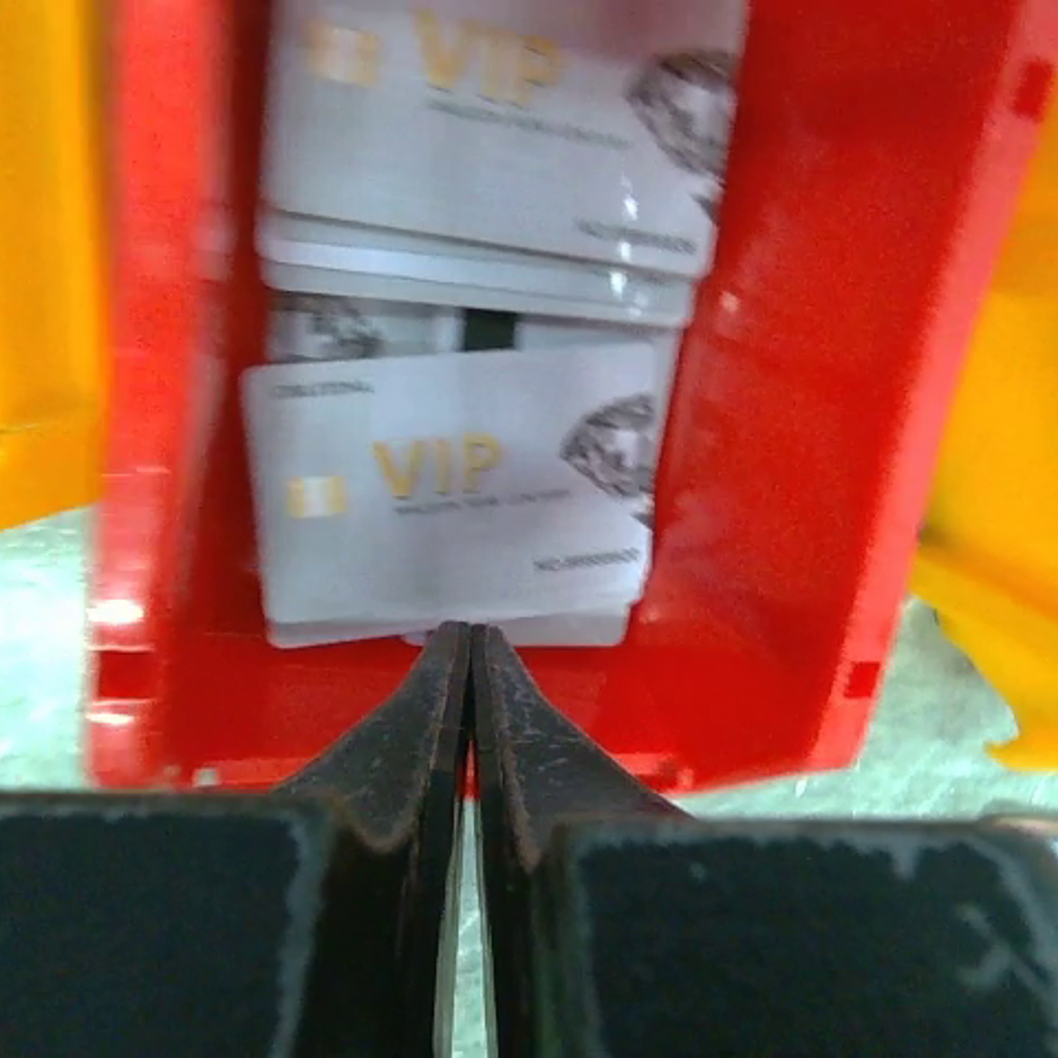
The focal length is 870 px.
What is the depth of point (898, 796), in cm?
26.3
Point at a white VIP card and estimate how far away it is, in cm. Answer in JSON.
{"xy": [556, 126], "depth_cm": 15.9}
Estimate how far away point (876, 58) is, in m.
0.134
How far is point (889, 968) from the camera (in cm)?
3.4
